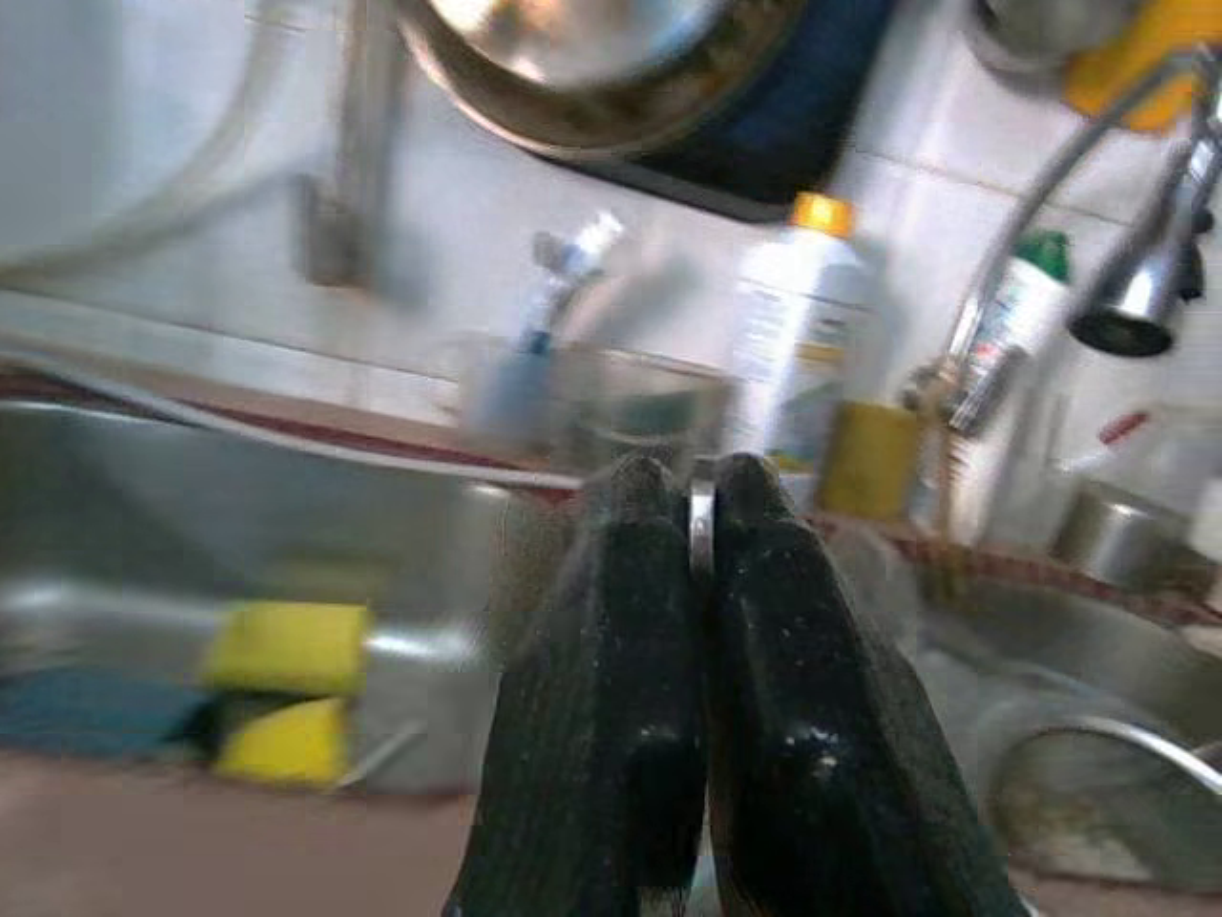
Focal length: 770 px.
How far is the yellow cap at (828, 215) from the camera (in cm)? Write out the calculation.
Real size ~ 4.0 cm
Edge pixels: (795, 206), (852, 222)
Apparent size = sqrt((852 - 795)**2 + (222 - 206)**2) = 59 px
Depth = focal length * real size / apparent size = 770 * 4.0 / 59 = 52.2 cm
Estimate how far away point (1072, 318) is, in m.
0.417
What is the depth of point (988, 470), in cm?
58.6
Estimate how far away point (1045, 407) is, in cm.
64.6
